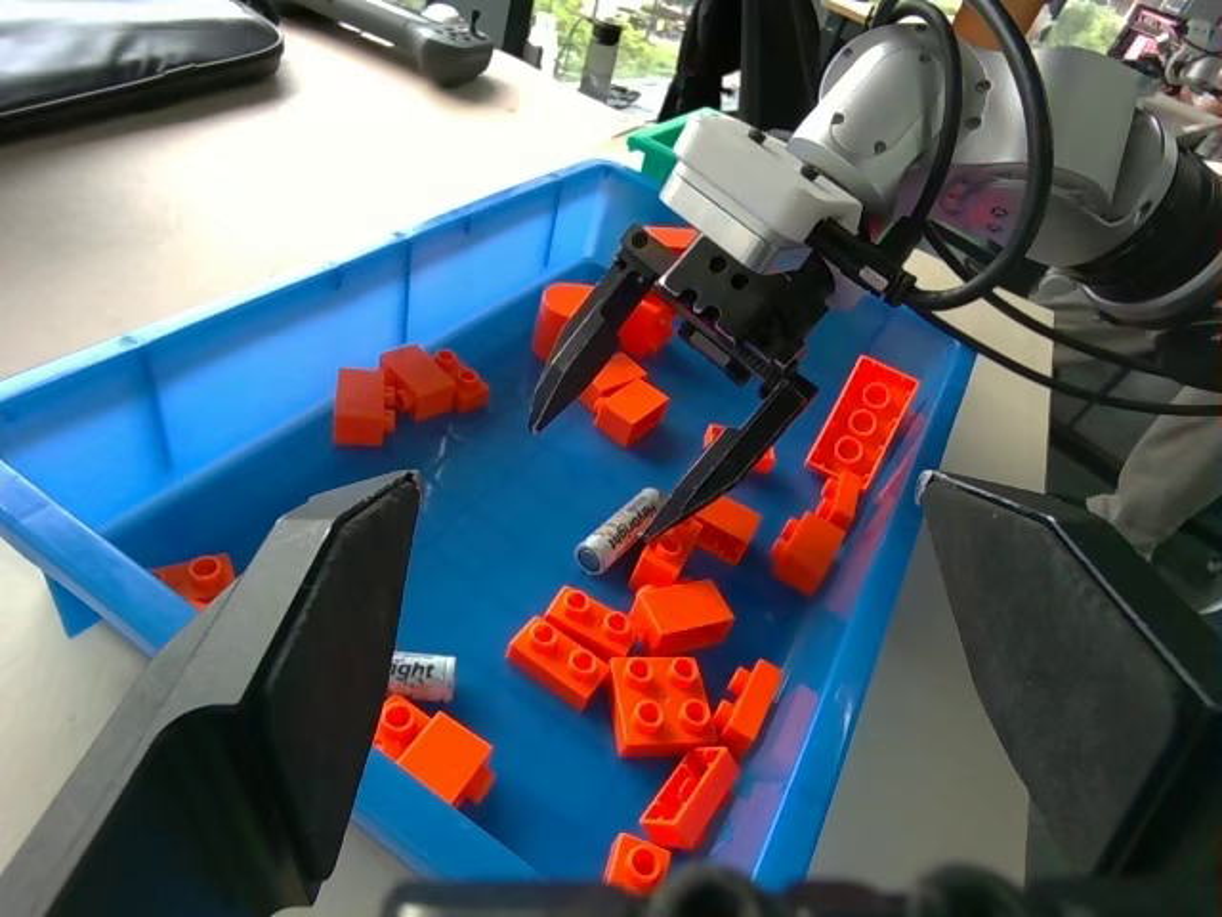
- Tell me the width of the orange brick at (545, 654) in the real world.
- My estimate is 1.6 centimeters.
